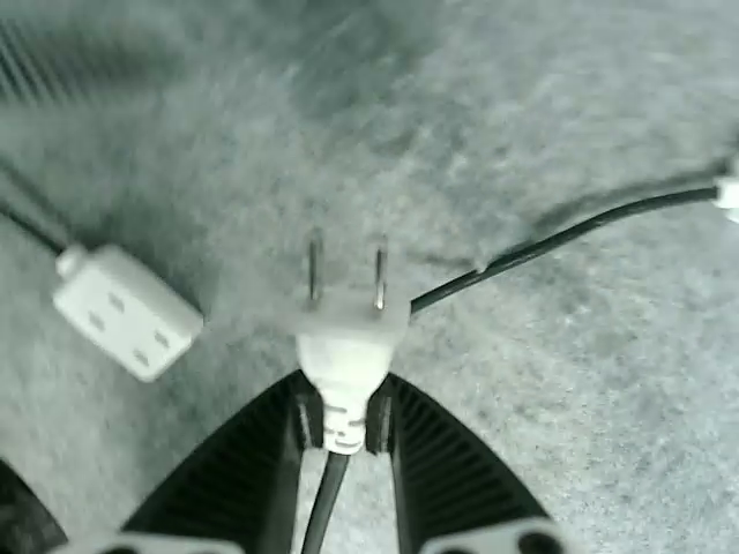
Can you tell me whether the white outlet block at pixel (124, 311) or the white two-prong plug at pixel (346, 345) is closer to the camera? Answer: white two-prong plug
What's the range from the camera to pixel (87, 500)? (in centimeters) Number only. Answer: 26
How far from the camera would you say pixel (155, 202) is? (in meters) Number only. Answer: 0.20
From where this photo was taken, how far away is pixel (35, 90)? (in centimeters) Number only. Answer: 19
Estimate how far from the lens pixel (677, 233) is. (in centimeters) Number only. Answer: 22
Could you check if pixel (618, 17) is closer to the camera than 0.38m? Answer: yes
